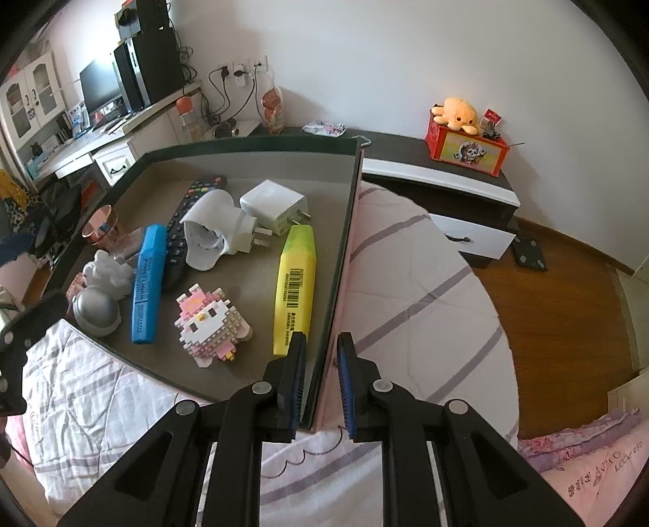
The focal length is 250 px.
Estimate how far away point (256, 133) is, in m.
1.00
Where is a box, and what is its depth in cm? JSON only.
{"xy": [476, 152], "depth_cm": 75.3}
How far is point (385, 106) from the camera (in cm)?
87.9
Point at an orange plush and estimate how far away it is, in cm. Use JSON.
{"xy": [456, 114], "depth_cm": 67.3}
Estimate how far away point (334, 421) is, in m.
0.13
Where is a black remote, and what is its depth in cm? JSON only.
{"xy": [177, 244], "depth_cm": 19.1}
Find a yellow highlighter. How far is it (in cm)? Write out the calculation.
Location: (296, 280)
Endpoints: (276, 289), (313, 292)
Size in the image = √((313 - 276)² + (292 - 289)²) = 37 px
True size ≈ 2.5 cm
Distance from the camera = focal length · true size / size in the image = 250 · 2.5 / 37 = 16.9 cm
